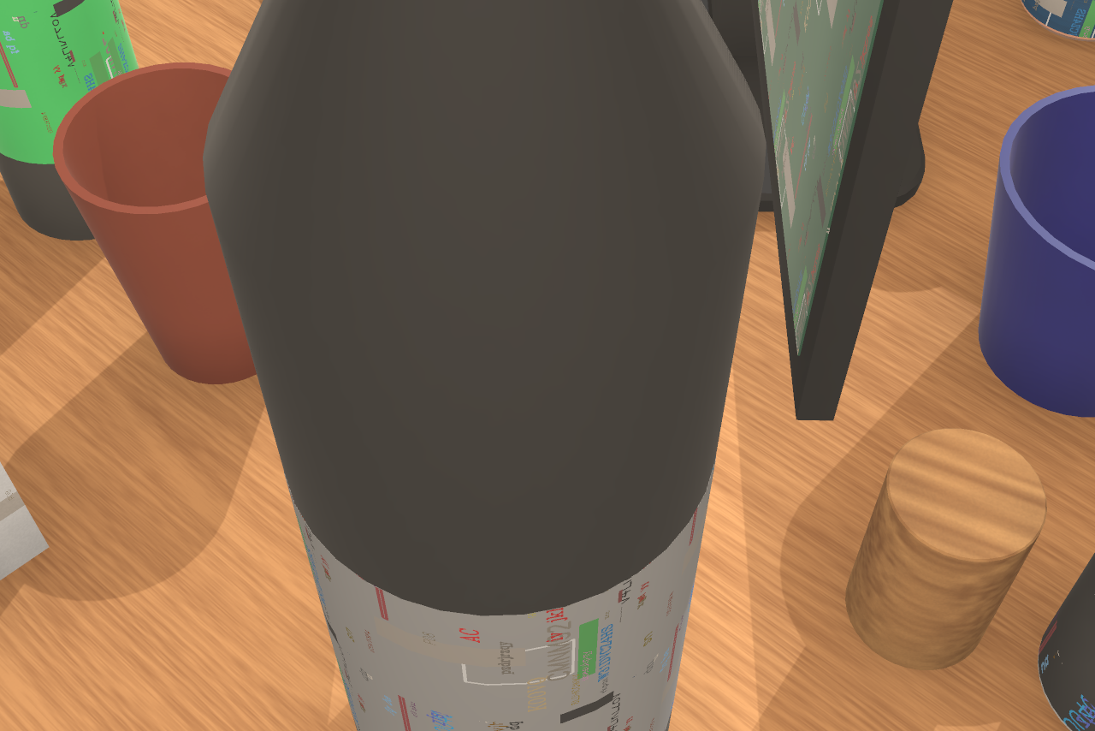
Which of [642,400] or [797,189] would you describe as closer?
[642,400]

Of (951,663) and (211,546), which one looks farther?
(211,546)

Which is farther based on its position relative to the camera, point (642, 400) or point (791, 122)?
point (791, 122)

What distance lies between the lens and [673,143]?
0.610 ft

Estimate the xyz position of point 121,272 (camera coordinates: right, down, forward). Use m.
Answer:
(-0.134, -0.029, 0.427)

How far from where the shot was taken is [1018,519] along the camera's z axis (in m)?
0.363

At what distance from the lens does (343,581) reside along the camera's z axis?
0.855 feet

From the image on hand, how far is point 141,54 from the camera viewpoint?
1.913 ft

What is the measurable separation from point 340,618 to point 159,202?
0.230 meters

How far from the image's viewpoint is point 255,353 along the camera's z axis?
8.77 inches

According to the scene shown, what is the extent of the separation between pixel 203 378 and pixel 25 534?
3.20 inches

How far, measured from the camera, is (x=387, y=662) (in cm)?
27.8

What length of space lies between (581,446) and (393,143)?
0.059 m

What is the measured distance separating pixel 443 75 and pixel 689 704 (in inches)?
10.77

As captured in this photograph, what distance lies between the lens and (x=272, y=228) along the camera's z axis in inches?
7.49

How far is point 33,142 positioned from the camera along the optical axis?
476 mm

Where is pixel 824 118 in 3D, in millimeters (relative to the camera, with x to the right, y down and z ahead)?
(54, -48, 263)

